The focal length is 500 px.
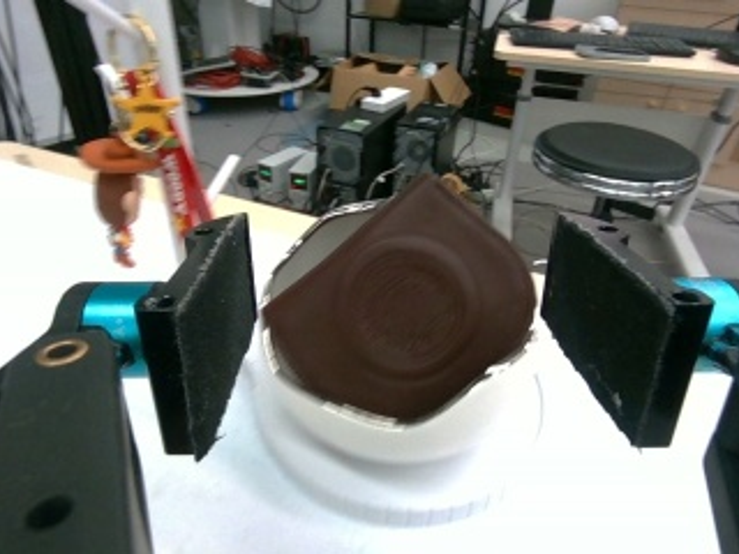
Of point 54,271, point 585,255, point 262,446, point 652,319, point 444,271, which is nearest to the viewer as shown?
point 652,319

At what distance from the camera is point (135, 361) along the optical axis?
7.9 centimetres

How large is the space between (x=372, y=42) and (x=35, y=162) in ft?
9.883

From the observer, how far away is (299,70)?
309.8 centimetres

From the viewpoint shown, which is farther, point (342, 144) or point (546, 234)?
point (546, 234)

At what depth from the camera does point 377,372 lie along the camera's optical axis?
21.2 centimetres

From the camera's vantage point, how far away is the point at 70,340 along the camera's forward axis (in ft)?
0.230

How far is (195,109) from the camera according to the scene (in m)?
2.741

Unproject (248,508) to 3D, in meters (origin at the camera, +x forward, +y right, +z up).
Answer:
(0.237, -0.058, -0.111)

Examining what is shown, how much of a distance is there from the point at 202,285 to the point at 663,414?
0.253ft

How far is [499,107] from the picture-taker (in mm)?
2867

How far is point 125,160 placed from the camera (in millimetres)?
252

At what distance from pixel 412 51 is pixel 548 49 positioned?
7.013 feet

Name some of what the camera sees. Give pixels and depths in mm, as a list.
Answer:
- bowl (391, 430): 198 mm
- brown wallet (402, 312): 212 mm

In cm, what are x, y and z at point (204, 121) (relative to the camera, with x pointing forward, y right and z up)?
(267.6, -89.0, 83.9)

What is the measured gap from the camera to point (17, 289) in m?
0.369

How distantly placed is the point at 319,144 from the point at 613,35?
2.955ft

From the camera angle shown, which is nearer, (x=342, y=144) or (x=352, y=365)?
(x=352, y=365)
